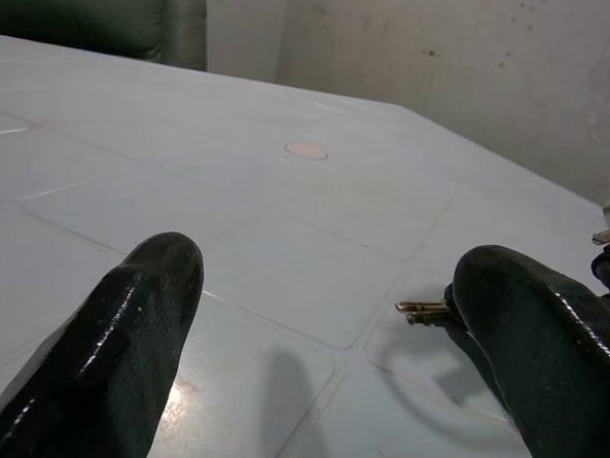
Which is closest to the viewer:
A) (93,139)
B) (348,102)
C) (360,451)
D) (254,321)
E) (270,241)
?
(360,451)

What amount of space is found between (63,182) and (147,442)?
0.895ft

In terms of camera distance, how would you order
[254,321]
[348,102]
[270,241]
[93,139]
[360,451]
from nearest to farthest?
[360,451]
[254,321]
[270,241]
[93,139]
[348,102]

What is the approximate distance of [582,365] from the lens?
0.063 meters

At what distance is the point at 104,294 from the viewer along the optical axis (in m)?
0.069

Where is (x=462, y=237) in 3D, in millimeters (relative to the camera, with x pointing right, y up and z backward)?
(136, -7, -362)

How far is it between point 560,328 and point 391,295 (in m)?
0.195

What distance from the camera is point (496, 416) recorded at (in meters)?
0.196

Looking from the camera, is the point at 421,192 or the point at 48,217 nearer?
the point at 48,217

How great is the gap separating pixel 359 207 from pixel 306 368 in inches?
7.85

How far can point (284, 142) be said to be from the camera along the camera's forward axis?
0.485 meters

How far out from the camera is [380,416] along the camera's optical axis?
0.182 metres

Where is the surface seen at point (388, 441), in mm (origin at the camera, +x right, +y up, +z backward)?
(34, -87, -172)

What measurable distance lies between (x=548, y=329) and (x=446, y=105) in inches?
37.79

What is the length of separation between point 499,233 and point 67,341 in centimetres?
39.2

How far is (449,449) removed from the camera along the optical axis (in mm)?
175

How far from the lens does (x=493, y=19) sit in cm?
85.6

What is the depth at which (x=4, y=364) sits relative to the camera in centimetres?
16.1

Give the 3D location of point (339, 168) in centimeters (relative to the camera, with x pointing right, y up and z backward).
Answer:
(3.8, 6.6, -45.1)

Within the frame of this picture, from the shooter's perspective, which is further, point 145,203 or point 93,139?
point 93,139

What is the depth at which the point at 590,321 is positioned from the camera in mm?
66

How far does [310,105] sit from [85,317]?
0.702 meters

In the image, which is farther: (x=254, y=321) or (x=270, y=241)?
(x=270, y=241)
